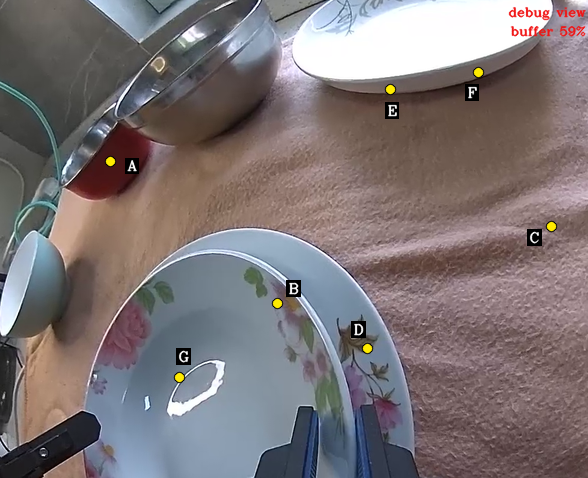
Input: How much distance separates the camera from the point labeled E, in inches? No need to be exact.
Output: about 7 in
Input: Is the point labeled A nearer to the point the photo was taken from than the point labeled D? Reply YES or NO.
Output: NO
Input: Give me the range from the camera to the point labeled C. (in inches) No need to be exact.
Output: about 5 in
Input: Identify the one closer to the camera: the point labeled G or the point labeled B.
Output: the point labeled B
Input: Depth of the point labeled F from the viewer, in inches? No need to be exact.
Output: about 6 in
